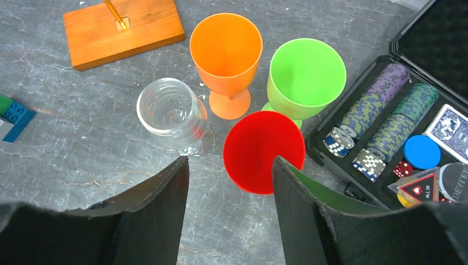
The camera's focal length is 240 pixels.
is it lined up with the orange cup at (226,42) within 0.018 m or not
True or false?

False

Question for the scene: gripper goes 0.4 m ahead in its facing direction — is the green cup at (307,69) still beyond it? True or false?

False

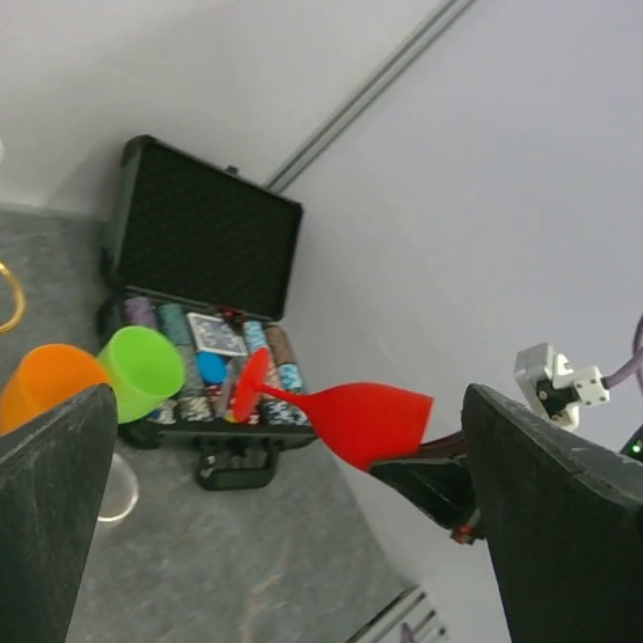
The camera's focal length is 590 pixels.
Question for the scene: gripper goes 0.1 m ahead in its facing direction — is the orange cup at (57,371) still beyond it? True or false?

True

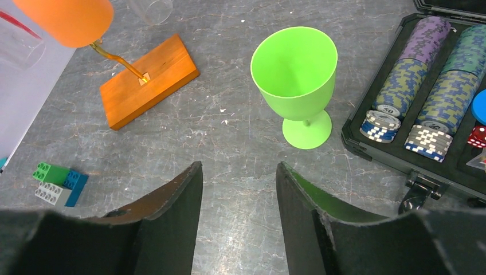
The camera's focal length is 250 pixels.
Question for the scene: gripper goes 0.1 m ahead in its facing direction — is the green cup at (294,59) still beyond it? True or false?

True

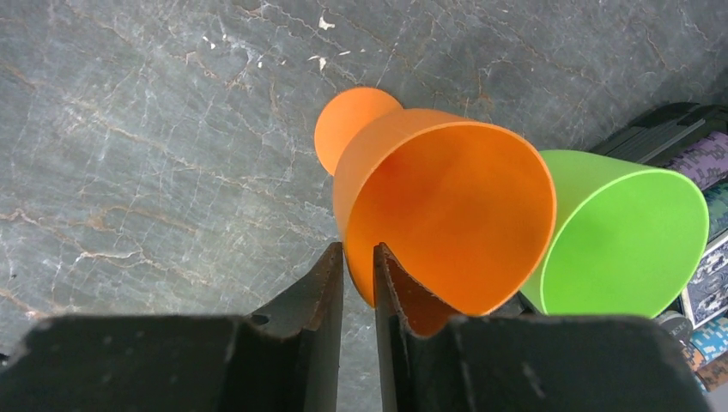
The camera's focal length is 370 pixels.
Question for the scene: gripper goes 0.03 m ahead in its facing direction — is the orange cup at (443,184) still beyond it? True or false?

True

